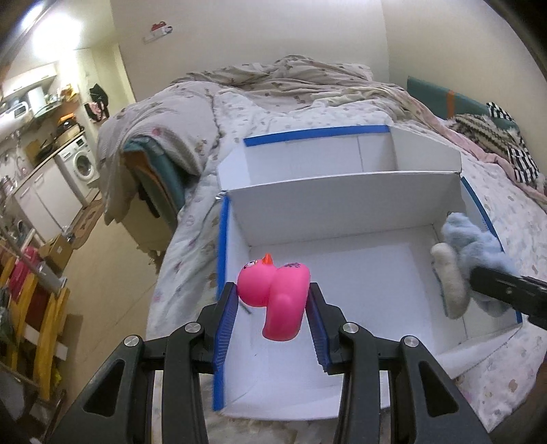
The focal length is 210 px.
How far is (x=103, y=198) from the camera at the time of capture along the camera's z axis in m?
0.54

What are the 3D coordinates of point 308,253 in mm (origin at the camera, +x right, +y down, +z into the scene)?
(55, 31, 309)

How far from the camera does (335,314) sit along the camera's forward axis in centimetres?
8.7

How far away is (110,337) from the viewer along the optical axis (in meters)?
0.73

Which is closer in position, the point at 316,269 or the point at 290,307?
the point at 290,307

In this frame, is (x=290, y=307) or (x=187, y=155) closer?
(x=290, y=307)

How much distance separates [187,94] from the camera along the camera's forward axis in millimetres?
752

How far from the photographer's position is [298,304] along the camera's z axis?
0.326 ft

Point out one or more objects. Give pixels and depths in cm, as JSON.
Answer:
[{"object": "pink rubber duck", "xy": [277, 296], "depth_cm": 10.0}, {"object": "rumpled quilt", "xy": [300, 79], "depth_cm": 106.9}, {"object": "open white box", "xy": [345, 208], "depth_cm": 26.1}]

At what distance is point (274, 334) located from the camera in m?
0.10

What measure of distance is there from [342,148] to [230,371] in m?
0.44

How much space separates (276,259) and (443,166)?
0.31 metres

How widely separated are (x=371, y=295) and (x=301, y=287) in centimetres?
20.6

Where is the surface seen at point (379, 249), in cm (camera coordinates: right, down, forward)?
(16.7, 2.6, 29.3)

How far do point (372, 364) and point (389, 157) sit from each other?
0.47 meters

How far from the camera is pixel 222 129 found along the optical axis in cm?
66.8

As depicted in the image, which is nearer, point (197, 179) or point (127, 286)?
point (197, 179)

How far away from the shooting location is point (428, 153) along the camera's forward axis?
0.28 metres
